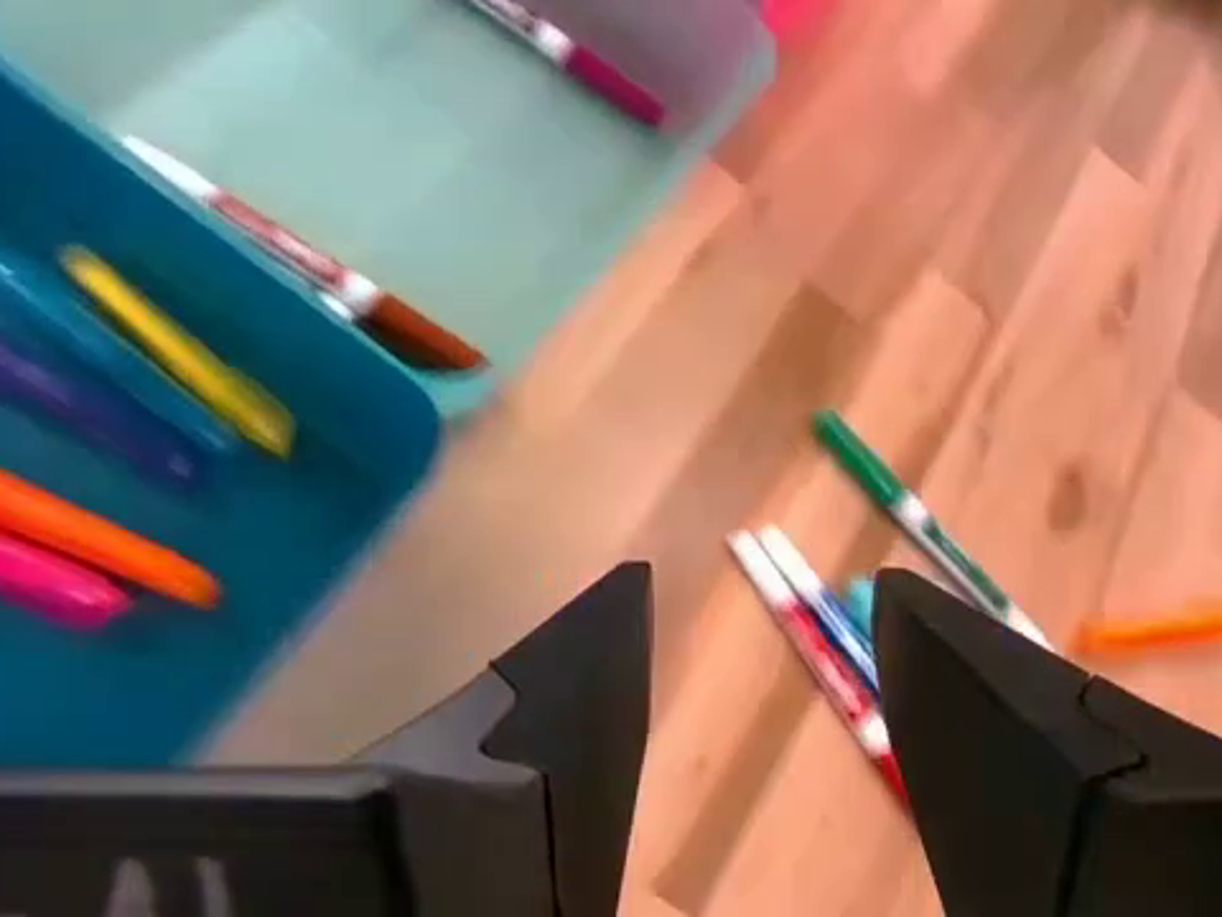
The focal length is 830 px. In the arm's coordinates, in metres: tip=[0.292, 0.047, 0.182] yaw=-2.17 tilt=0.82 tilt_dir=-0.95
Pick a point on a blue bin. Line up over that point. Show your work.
Blue bin: at (16, 691)
Going straight down, the gripper lands at: (541, 733)
Offset right in the image: about -0.142 m
Offset up in the image: about 0.005 m
Image right, in the arm's axes = (cos(yaw), sin(yaw)) = (cos(-2.17), sin(-2.17)) = (-0.564, -0.826)
Image up, in the arm's axes = (-sin(yaw), cos(yaw)) = (0.826, -0.564)
Move = offset right * image right + offset up * image up = -0.142 * (-0.564, -0.826) + 0.005 * (0.826, -0.564) = (0.084, 0.114) m
New position = tip + move = (0.292, 0.047) + (0.084, 0.114) = (0.376, 0.161) m
Length of the move = sqrt(0.084^2 + 0.114^2) = 0.142 m
Lined up to begin with (within 0.02 m)? 0.142 >= 0.02, so no
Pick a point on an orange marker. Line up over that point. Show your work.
Orange marker: at (1202, 622)
Going straight down, the gripper lands at: (541, 733)
Offset right in the image: about 0.282 m
Offset up in the image: about 0.055 m
Image right, in the arm's axes = (cos(yaw), sin(yaw)) = (cos(-2.17), sin(-2.17)) = (-0.564, -0.826)
Image up, in the arm's axes = (-sin(yaw), cos(yaw)) = (0.826, -0.564)
Move = offset right * image right + offset up * image up = 0.282 * (-0.564, -0.826) + 0.055 * (0.826, -0.564) = (-0.114, -0.264) m
New position = tip + move = (0.292, 0.047) + (-0.114, -0.264) = (0.178, -0.217) m
Length of the move = sqrt((-0.114)^2 + (-0.264)^2) = 0.288 m
Lined up to begin with (within 0.02 m)? 0.288 >= 0.02, so no
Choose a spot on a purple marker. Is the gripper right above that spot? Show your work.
Purple marker: at (113, 424)
Going straight down, the gripper lands at: (541, 733)
Offset right in the image: about -0.135 m
Offset up in the image: about 0.080 m
Image right, in the arm's axes = (cos(yaw), sin(yaw)) = (cos(-2.17), sin(-2.17)) = (-0.564, -0.826)
Image up, in the arm's axes = (-sin(yaw), cos(yaw)) = (0.826, -0.564)
Move = offset right * image right + offset up * image up = -0.135 * (-0.564, -0.826) + 0.080 * (0.826, -0.564) = (0.142, 0.066) m
New position = tip + move = (0.292, 0.047) + (0.142, 0.066) = (0.434, 0.113) m
Length of the move = sqrt(0.142^2 + 0.066^2) = 0.157 m
Lined up (within 0.02 m)? 0.157 >= 0.02, so no
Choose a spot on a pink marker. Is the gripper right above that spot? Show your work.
Pink marker: at (31, 576)
Going straight down, the gripper lands at: (541, 733)
Offset right in the image: about -0.141 m
Offset up in the image: about 0.033 m
Image right, in the arm's axes = (cos(yaw), sin(yaw)) = (cos(-2.17), sin(-2.17)) = (-0.564, -0.826)
Image up, in the arm's axes = (-sin(yaw), cos(yaw)) = (0.826, -0.564)
Move = offset right * image right + offset up * image up = -0.141 * (-0.564, -0.826) + 0.033 * (0.826, -0.564) = (0.107, 0.098) m
New position = tip + move = (0.292, 0.047) + (0.107, 0.098) = (0.399, 0.145) m
Length of the move = sqrt(0.107^2 + 0.098^2) = 0.145 m
Lined up (within 0.02 m)? 0.145 >= 0.02, so no
